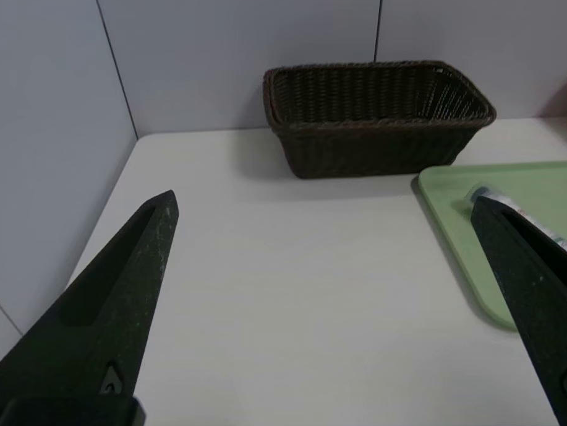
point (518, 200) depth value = 51 cm
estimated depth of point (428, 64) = 62 cm
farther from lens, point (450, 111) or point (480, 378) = point (450, 111)
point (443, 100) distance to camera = 61 cm
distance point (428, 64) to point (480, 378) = 47 cm
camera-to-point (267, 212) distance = 52 cm
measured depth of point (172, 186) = 57 cm
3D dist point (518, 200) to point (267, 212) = 33 cm
